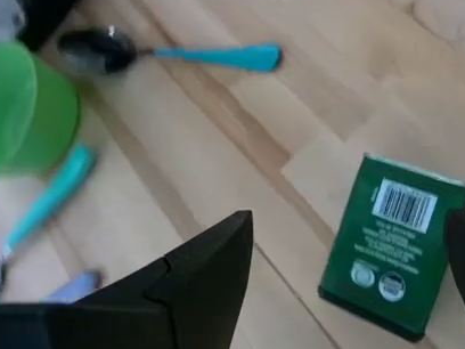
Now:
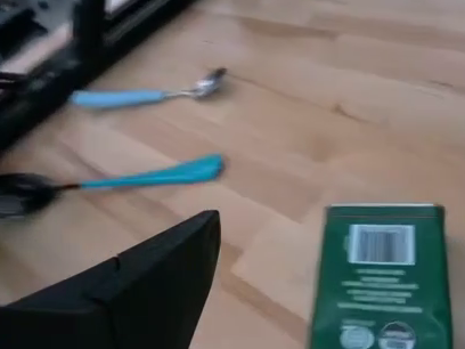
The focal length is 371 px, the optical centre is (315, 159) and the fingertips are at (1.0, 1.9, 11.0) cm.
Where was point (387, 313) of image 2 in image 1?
[390, 265]
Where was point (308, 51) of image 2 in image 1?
out of view
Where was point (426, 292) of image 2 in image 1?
[426, 260]
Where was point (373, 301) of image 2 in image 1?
[382, 252]
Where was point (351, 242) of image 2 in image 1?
[378, 195]
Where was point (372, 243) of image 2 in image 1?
[396, 202]
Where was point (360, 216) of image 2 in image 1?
[394, 173]
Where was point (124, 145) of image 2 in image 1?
[189, 7]
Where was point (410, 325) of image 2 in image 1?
[405, 280]
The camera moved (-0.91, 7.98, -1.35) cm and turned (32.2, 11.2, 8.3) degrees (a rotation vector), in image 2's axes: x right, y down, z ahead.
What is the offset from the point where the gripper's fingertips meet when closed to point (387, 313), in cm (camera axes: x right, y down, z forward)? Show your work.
Same point in image 1: (390, 265)
Lens distortion: small
Corrected for the turn = (390, 265) rotated by (-32.2, -11.2, -8.3) degrees = (369, 549)
Parallax in y = 549 − 313 = 236 px
Pixels from centre = 549 − 159 = 390 px
Depth = (focal length × move down − pixels from centre × move ahead) ÷ parallax = (371 × 7.98 − 390 × (-1.35)) ÷ 236 = (2960.58 − (-526.5)) ÷ 236 = 3487.08 ÷ 236 = 14.8 cm
Right of the camera = (x − centre x) × depth ÷ focal length = (387 − 315) × 14.8 ÷ 371 = 2.9 cm
Down from the camera = (y − centre y) × depth ÷ focal length = (313 − 159) × 14.8 ÷ 371 = 6.1 cm
Offset = (right, down, depth) − fingertips = (2.9, 6.1, 14.8) − (1.0, 1.9, 11.0) = (1.9, 4.2, 3.8) cm
Between the fingers? no
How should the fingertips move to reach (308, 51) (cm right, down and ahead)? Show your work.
Same point in image 1: out of view, so can't triangulate
Depth by eye ≈ 32.8 cm
Right of the camera = (x − centre x) × depth ÷ focal length = (308 − 315) × 32.8 ÷ 371 = -0.6 cm
Down from the camera = (y − centre y) × depth ÷ focal length = (51 − 159) × 32.8 ÷ 371 = -9.5 cm
Offset = (right, down, depth) − fingertips = (-0.6, -9.5, 32.8) − (1.0, 1.9, 11.0) = (-1.6, -11.4, 21.8) cm
Between the fingers? no
